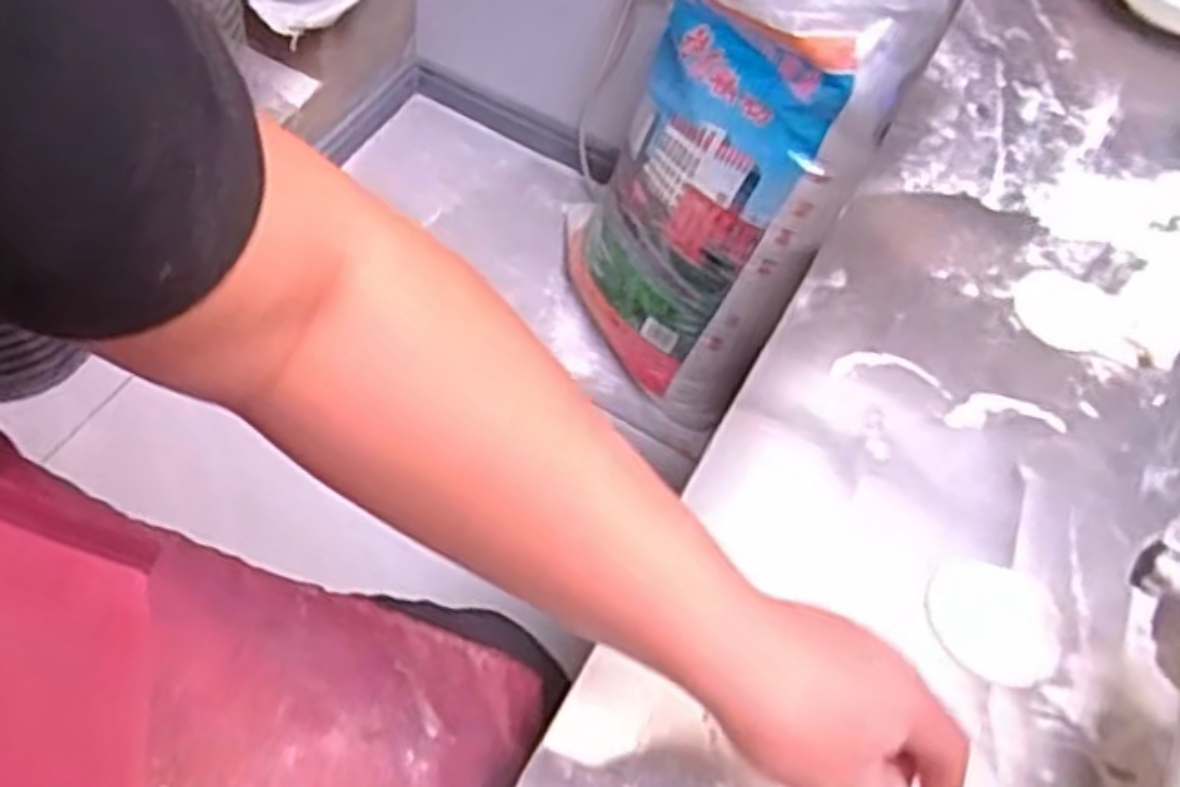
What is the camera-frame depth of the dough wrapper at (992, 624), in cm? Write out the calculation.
Opposite edges: (928, 623), (1059, 624)
Real size across the line of sight: about 7.4 cm
Size in pixels = sqrt((1059 - 928)^2 + (624 - 623)^2) = 131 px
Focal length: about 1060 px
Distance = focal length * real size / size in pixels = 1060 * 7.4 / 131 = 59.9 cm
